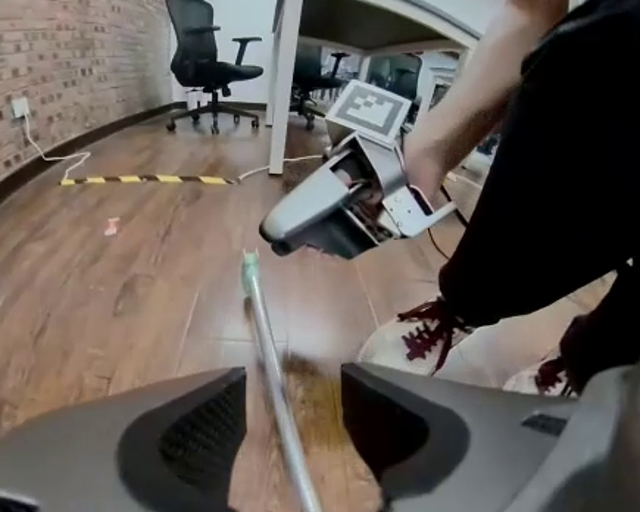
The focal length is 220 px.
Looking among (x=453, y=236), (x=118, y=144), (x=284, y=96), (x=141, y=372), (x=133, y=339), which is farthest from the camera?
(x=118, y=144)

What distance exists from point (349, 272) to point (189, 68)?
1610 millimetres

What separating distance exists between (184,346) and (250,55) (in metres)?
2.73

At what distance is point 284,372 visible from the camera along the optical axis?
0.31 meters

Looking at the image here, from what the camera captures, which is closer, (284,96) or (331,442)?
(331,442)

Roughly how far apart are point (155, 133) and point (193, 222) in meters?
1.25

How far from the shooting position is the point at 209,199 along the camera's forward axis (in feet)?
2.02

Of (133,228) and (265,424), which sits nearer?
(265,424)

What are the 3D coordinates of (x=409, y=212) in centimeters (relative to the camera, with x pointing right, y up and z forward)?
(8.9, 4.2, 21.4)

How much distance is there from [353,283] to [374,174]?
0.31 metres

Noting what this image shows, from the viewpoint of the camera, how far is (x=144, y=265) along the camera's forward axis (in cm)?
37.7

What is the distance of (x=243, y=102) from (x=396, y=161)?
2634mm

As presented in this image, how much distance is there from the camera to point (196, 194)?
2.035ft

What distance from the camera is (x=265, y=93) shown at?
2.06 meters

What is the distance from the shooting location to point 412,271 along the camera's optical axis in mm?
557

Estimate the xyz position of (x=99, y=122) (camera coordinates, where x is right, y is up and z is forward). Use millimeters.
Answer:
(-1448, 935, 919)

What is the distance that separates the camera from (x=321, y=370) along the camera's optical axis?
32.3 centimetres

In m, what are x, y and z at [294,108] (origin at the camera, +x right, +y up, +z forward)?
(-0.192, 1.357, 1.805)

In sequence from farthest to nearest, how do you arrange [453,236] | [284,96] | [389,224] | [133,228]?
[453,236] → [284,96] → [133,228] → [389,224]

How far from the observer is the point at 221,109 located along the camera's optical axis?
134.8 cm

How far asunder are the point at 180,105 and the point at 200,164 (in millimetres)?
2078

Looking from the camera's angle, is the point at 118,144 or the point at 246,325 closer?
the point at 246,325

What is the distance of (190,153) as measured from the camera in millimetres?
889
